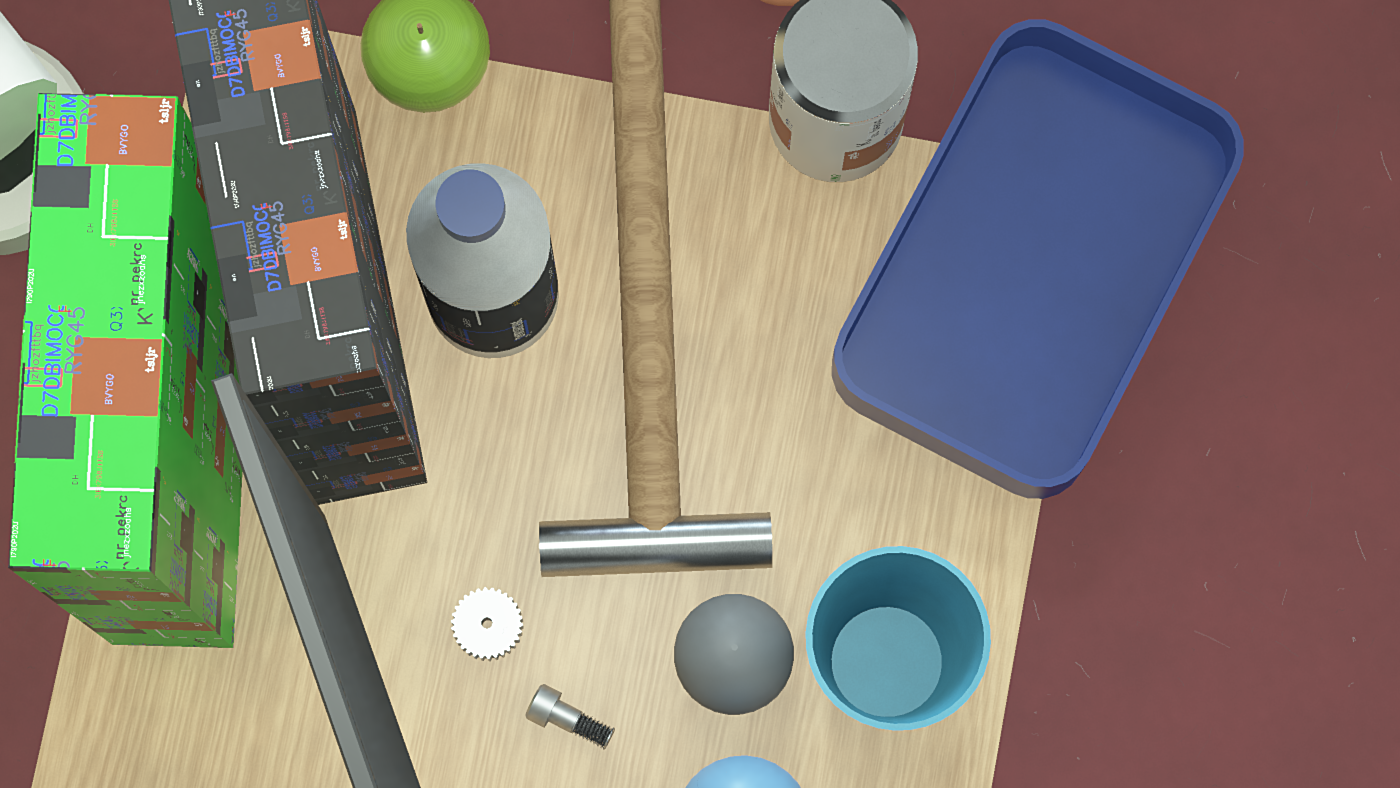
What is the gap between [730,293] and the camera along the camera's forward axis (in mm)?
1771

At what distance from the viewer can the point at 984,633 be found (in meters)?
1.64

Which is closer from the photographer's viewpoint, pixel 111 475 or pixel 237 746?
pixel 111 475

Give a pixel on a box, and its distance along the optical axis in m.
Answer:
(125, 380), 1.486 m

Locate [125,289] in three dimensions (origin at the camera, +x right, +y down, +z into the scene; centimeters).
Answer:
(-23.5, -4.3, 149.3)

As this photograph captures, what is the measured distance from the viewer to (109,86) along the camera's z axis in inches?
70.46

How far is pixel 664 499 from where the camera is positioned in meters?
1.73

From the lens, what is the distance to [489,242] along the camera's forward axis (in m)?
1.61

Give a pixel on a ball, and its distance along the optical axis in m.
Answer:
[733,654], 1.682 m

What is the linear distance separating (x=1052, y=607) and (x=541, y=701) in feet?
0.82

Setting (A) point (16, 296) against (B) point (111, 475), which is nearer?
(B) point (111, 475)

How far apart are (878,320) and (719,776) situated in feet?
0.80

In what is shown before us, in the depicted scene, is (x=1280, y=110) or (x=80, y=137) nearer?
(x=80, y=137)

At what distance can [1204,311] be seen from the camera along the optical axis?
1771 millimetres

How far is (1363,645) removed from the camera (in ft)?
5.71

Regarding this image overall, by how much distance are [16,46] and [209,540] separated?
0.24 metres

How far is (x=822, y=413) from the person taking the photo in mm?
1760

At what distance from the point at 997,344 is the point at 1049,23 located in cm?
15.7

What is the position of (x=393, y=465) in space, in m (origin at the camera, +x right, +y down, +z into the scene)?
(-0.142, 0.033, 1.688)
